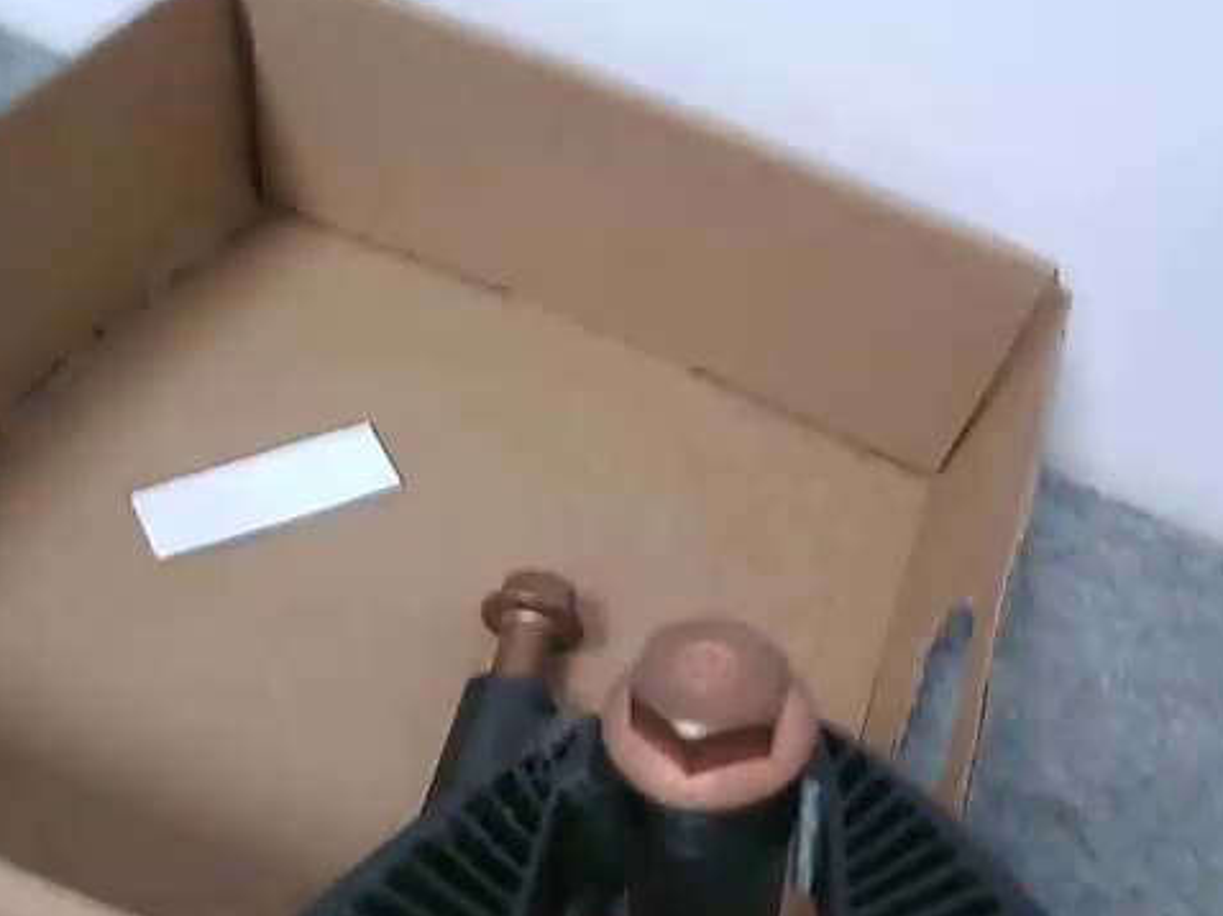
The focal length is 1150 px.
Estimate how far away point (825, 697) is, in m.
0.246
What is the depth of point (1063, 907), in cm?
23.3
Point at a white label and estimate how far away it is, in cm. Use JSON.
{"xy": [267, 489], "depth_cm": 24.0}
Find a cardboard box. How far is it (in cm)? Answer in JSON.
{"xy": [658, 198], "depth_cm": 25.1}
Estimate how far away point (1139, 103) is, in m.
0.235
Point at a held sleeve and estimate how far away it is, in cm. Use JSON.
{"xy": [702, 896], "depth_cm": 11.9}
